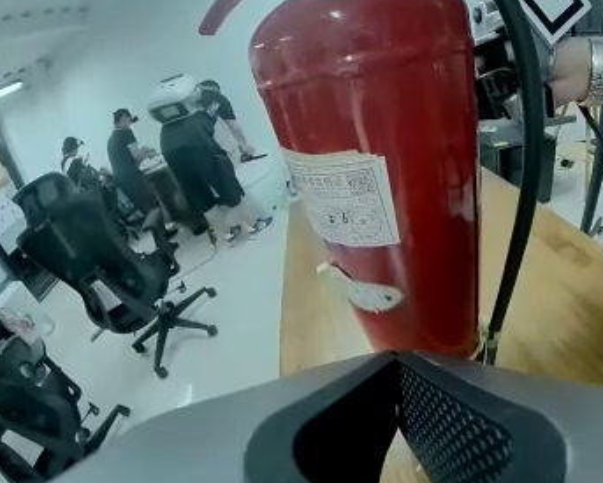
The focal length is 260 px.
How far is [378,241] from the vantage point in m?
0.138

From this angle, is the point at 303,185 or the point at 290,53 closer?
the point at 290,53

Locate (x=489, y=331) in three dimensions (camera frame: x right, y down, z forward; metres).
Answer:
(0.197, 0.106, 0.236)

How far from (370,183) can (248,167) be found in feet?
8.415

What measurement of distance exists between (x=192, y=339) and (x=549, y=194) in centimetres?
253.3

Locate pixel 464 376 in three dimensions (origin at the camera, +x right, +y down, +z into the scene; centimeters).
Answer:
(5.0, 4.7, 7.2)

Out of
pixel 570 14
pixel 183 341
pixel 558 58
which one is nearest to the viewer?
pixel 570 14

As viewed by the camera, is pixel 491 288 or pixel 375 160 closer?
pixel 375 160

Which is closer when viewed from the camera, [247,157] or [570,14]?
[570,14]

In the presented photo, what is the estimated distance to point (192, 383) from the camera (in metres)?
1.444

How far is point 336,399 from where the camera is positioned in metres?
0.078

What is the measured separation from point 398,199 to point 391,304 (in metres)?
0.083

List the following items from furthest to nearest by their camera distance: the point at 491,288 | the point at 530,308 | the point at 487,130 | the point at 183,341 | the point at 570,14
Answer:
the point at 183,341, the point at 487,130, the point at 491,288, the point at 530,308, the point at 570,14

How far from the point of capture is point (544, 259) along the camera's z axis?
0.324m

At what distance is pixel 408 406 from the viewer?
9.3 centimetres

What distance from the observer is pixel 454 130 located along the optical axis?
0.336 ft

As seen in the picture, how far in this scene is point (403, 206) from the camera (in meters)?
0.121

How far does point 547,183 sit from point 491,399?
190.0 cm

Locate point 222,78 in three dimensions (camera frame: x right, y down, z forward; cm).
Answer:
(-83.0, -149.3, 233.2)

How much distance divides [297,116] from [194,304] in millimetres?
2107

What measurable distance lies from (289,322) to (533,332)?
0.395 m

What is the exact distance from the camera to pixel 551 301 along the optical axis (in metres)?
0.272

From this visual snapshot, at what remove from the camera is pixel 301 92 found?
0.106m
